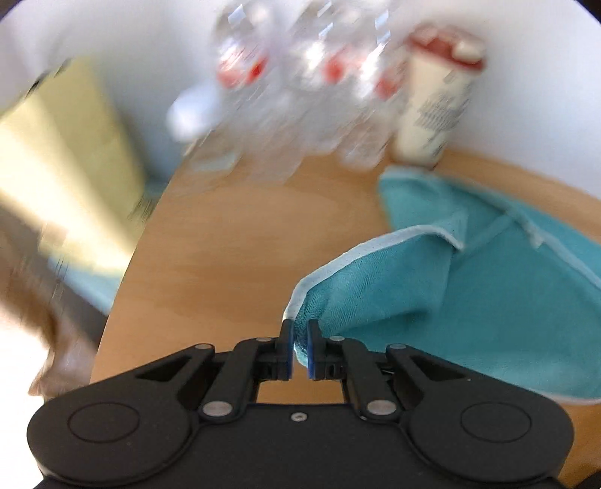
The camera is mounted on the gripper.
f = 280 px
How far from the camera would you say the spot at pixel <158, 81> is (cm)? approx. 34.1 centimeters
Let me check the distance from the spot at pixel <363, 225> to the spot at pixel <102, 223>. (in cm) approx. 32.4 centimeters
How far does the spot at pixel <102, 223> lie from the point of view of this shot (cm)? approx. 29.5 centimeters
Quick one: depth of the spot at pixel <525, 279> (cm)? approx. 25.5 centimeters
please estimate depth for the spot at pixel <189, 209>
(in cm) approx. 32.5 centimeters
